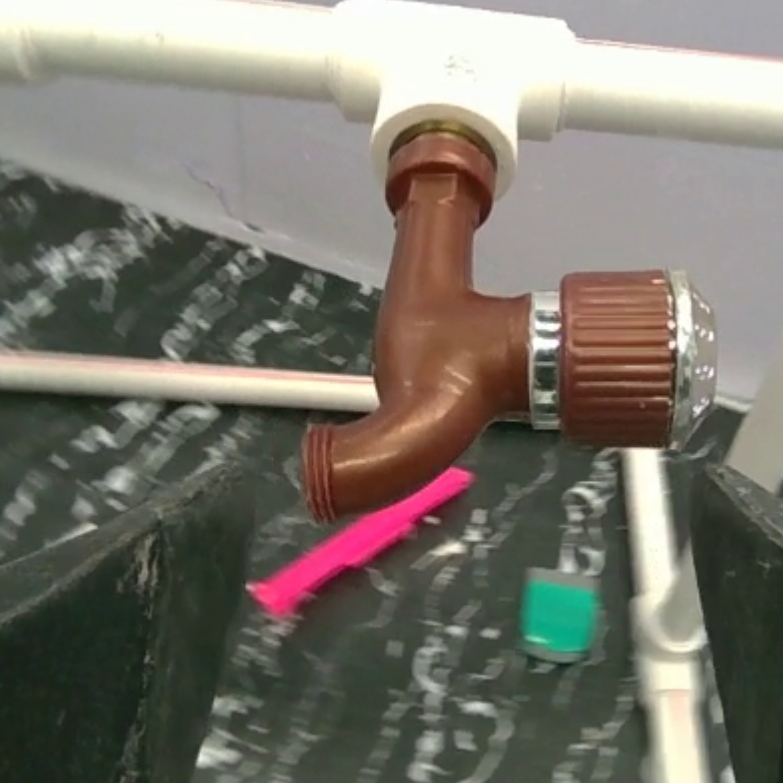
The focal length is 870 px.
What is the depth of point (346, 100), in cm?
23.5
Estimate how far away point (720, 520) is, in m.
0.13
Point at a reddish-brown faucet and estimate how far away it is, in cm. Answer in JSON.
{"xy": [598, 348], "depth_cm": 16.7}
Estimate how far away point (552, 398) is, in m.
0.17
